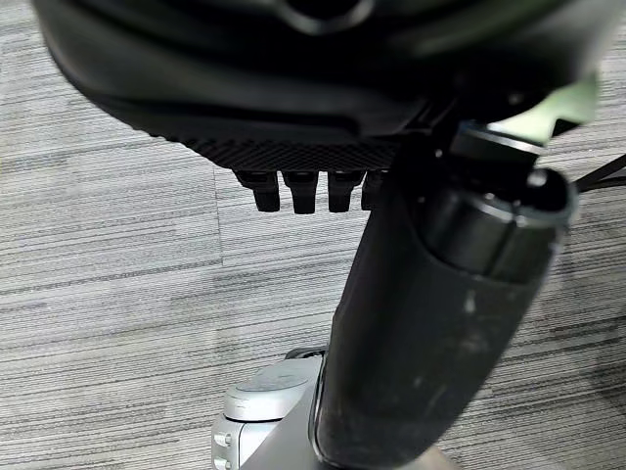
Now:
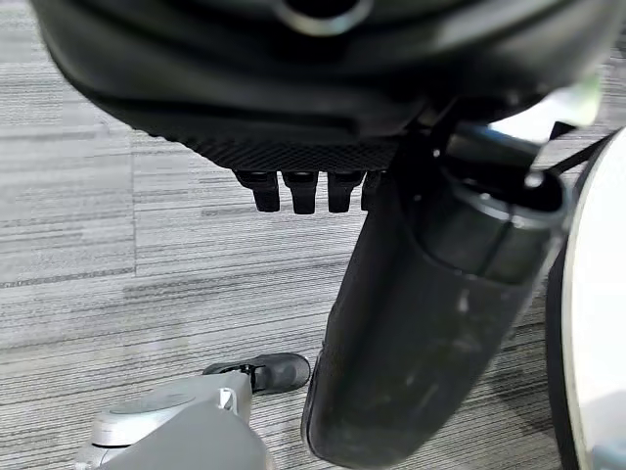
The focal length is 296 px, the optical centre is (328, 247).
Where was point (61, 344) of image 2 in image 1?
[164, 328]
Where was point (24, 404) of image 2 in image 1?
[136, 381]
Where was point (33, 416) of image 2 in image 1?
[144, 391]
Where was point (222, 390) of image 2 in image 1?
hidden
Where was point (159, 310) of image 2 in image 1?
[244, 298]
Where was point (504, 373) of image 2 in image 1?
[604, 368]
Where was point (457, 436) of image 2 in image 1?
[550, 433]
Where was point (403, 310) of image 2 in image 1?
on the gripper
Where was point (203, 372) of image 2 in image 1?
[287, 356]
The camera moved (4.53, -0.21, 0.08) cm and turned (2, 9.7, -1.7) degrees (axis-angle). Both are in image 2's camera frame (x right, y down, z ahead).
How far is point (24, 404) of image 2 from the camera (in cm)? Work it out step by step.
Match in image 1: (136, 381)
Lens distortion: too large to triangulate
Depth by eye ≈ 48.0 cm
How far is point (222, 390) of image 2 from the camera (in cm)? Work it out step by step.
Match in image 1: hidden, so can't triangulate
Depth by eye ≈ 26.6 cm
